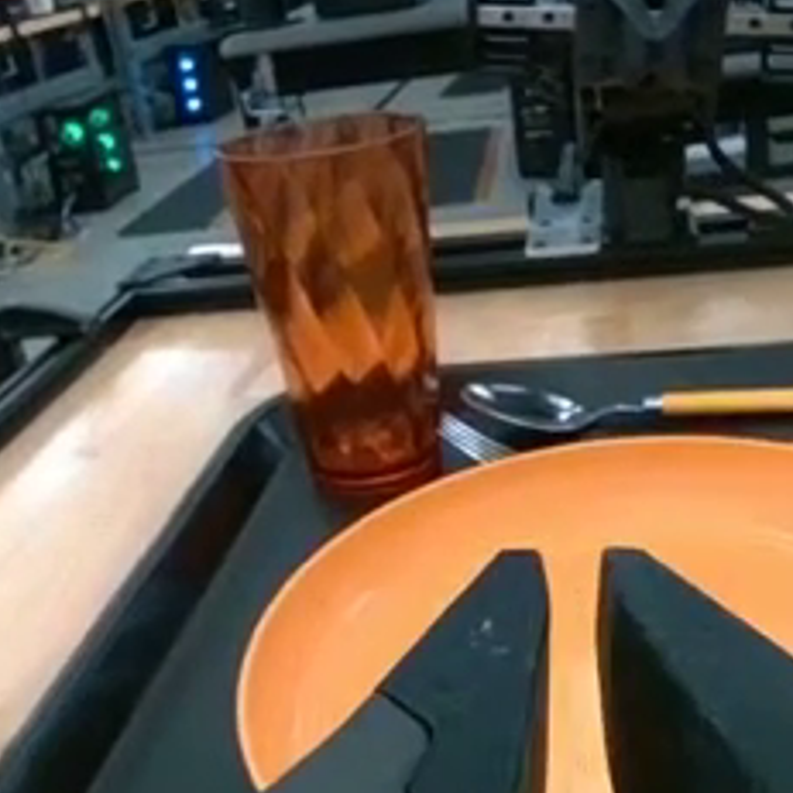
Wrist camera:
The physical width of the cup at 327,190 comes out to 73 mm.
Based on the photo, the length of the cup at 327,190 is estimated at 168 mm.
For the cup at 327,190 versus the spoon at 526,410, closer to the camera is the cup.
